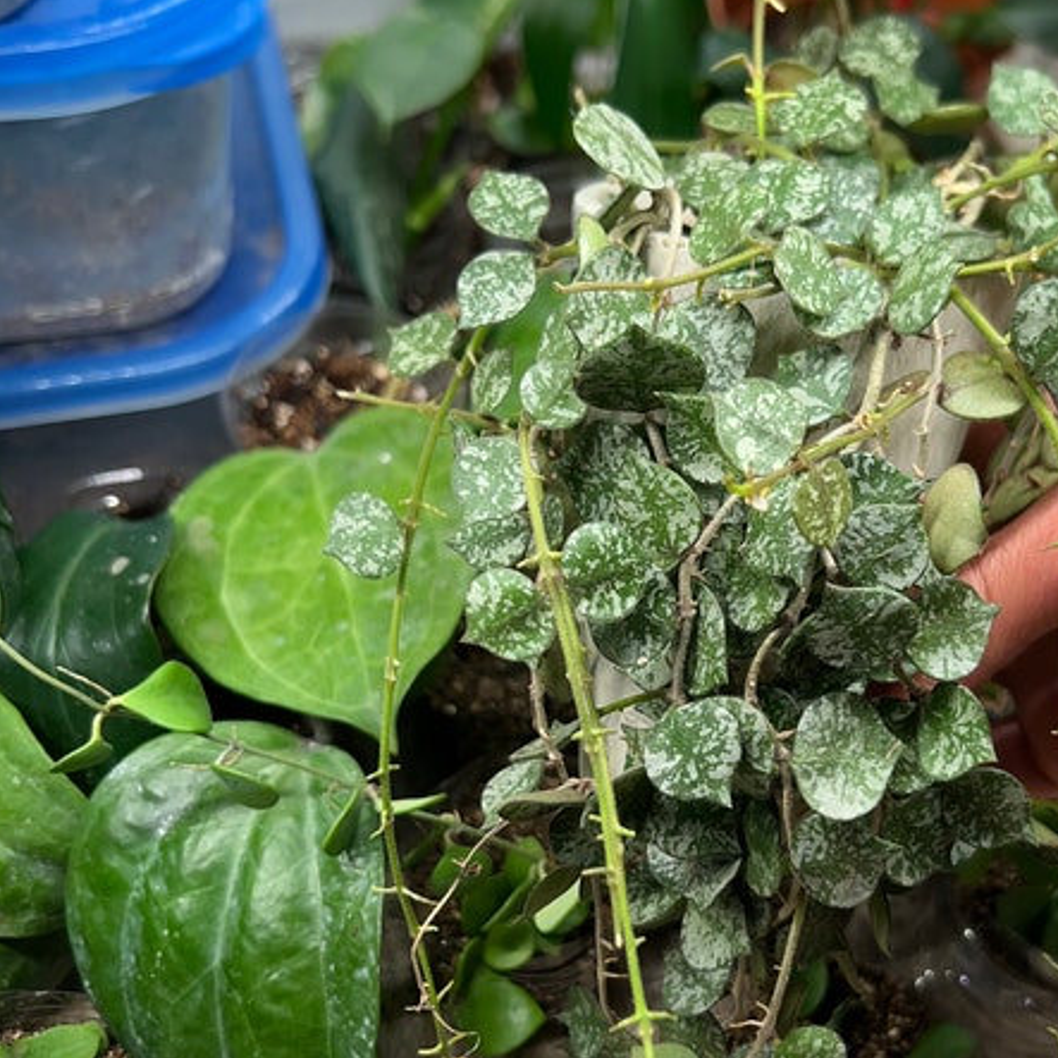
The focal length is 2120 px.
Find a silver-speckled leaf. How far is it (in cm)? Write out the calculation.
Position in the image: (844, 755)
Edges: (839, 691), (846, 817)
Apparent size = √((846 - 839)² + (817 - 691)²) = 126 px
Actual size ≈ 2.5 cm
Depth = focal length · actual size / apparent size = 2120 · 2.5 / 126 = 42.1 cm
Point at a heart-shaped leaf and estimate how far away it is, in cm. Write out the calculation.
Position in the image: (292, 581)
Edges: (223, 684), (421, 419)
Apparent size = √((421 - 223)² + (684 - 419)²) = 331 px
Actual size ≈ 8.8 cm
Depth = focal length · actual size / apparent size = 2120 · 8.8 / 331 = 56.4 cm
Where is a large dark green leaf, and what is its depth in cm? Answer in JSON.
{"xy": [235, 944], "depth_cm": 51.0}
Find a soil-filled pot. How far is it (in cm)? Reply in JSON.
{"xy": [1037, 980], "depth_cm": 60.9}
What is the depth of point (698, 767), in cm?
40.9
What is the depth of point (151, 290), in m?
0.656
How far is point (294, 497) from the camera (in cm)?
58.2
